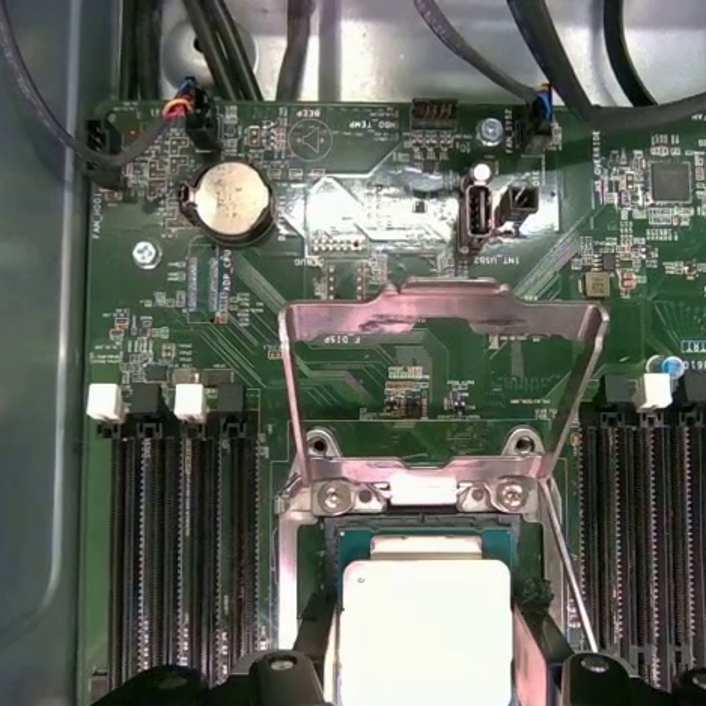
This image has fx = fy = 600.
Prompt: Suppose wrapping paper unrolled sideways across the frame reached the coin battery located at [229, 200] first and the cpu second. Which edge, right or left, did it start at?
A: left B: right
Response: A

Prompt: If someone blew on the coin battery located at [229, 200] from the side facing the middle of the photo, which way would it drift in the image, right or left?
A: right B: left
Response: B

